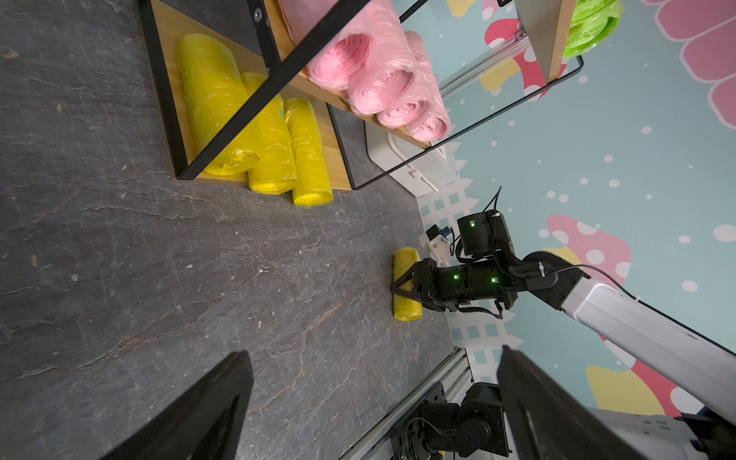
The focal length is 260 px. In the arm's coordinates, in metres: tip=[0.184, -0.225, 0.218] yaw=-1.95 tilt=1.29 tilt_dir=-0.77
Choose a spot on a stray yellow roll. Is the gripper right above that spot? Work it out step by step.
Stray yellow roll: at (272, 176)
Where the gripper would land: (161, 395)
Gap right in the image ≈ 0.010 m
Gap up in the image ≈ 0.193 m
Image right, in the arm's axes = (cos(yaw), sin(yaw)) = (cos(-1.95), sin(-1.95)) = (-0.370, -0.929)
Image up, in the arm's axes = (-sin(yaw), cos(yaw)) = (0.929, -0.370)
Move = gap right × image right + gap up × image up = 0.010 × (-0.370, -0.929) + 0.193 × (0.929, -0.370) = (0.176, -0.081) m
Target = tip + move = (0.184, -0.225) + (0.176, -0.081) = (0.360, -0.306) m
Length of the move = √(0.176² + (-0.081)²) = 0.194 m
Lined up (within 0.02 m)? 0.194 ≥ 0.02, so no
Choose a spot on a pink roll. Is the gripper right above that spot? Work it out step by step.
Pink roll: at (338, 61)
Where the gripper would land: (161, 395)
Gap right in the image ≈ -0.030 m, after correcting for the viewing angle (in raw pixels, the point is right of the landing spot)
Gap up in the image ≈ 0.183 m
Image right, in the arm's axes = (cos(yaw), sin(yaw)) = (cos(-1.95), sin(-1.95)) = (-0.370, -0.929)
Image up, in the arm's axes = (-sin(yaw), cos(yaw)) = (0.929, -0.370)
Move = gap right × image right + gap up × image up = -0.030 × (-0.370, -0.929) + 0.183 × (0.929, -0.370) = (0.181, -0.040) m
Target = tip + move = (0.184, -0.225) + (0.181, -0.040) = (0.365, -0.265) m
Length of the move = √(0.181² + (-0.040)²) = 0.185 m
Lined up (within 0.02 m)? 0.185 ≥ 0.02, so no
